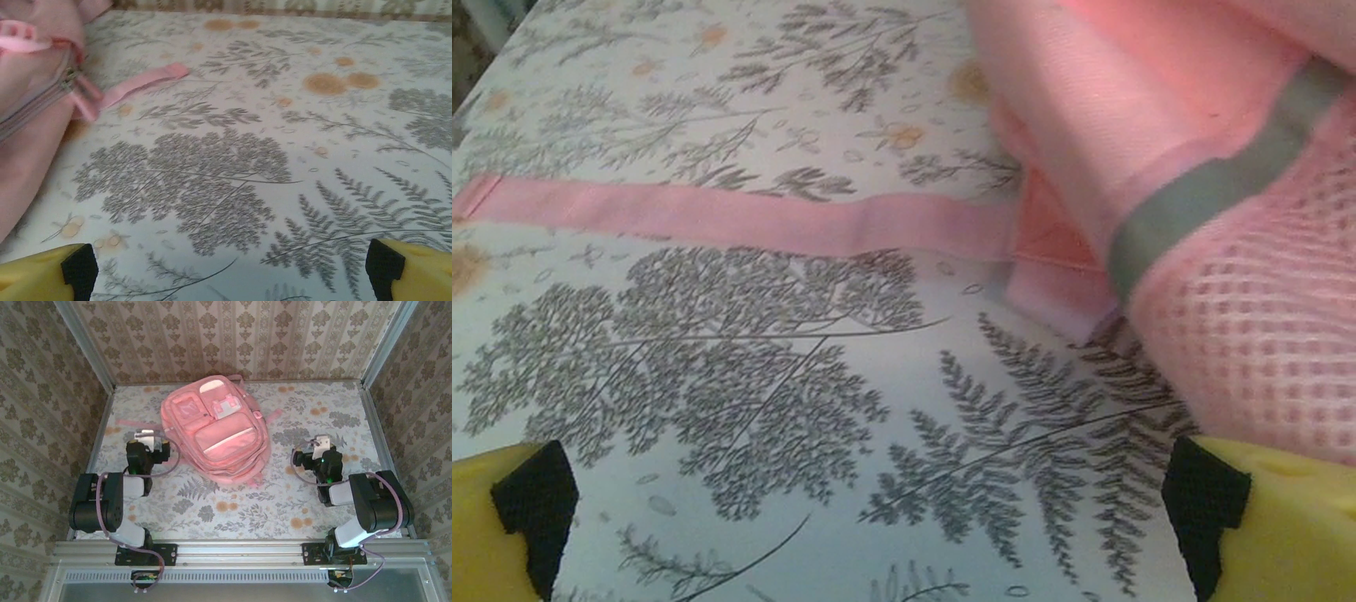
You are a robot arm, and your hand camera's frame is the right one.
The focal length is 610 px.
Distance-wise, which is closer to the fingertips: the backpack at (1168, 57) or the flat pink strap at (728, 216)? Of the backpack at (1168, 57) and the flat pink strap at (728, 216), the one closer to the gripper's fingertips is the backpack.
